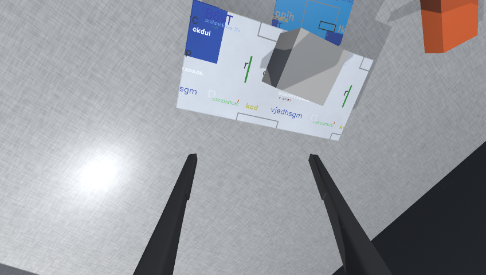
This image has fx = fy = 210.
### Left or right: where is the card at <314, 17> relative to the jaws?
Right

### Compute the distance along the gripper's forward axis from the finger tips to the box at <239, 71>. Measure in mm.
86mm

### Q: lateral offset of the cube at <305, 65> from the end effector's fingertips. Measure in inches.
Right by 1.6in

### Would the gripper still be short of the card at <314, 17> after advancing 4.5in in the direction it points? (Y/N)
Y

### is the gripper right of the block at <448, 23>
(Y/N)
N

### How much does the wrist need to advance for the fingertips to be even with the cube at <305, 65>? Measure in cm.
5.4cm

